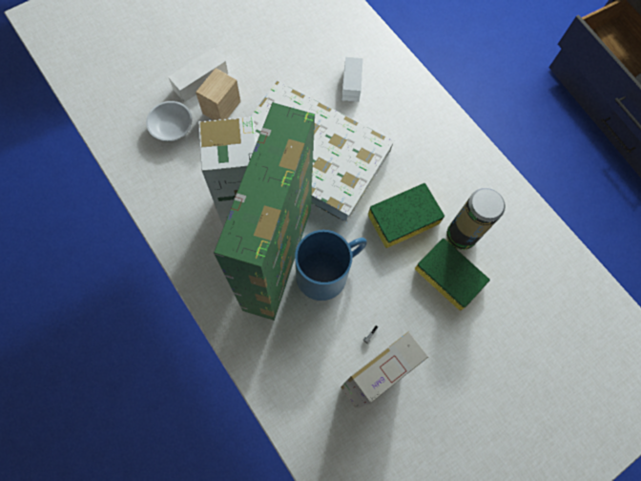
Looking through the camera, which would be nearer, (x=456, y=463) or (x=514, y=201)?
(x=456, y=463)

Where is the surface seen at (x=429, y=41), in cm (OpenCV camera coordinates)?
(43.0, -78.3, 206.8)

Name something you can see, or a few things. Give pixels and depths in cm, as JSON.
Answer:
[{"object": "sponge", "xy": [452, 274], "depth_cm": 82.9}, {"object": "mug", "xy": [324, 263], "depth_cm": 85.3}, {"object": "box", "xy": [383, 370], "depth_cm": 63.0}]

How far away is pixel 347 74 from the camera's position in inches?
37.13

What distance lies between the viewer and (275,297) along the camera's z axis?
29.27 inches

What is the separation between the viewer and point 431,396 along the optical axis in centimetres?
79.2

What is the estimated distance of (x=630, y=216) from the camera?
184.2cm

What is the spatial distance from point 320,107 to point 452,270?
1.179ft

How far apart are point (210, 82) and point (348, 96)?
0.807 ft

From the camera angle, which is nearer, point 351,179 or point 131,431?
point 351,179

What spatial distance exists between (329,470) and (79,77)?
2.631 feet

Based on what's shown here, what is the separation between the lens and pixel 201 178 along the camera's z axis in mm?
901

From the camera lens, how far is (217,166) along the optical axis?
676mm

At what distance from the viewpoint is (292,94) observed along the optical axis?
922 mm

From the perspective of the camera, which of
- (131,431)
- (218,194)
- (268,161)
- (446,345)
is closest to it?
(268,161)

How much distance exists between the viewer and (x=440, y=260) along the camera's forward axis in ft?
2.744

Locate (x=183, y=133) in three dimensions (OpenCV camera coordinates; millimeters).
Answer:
(-240, -188, 920)

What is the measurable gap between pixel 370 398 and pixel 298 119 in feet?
1.107
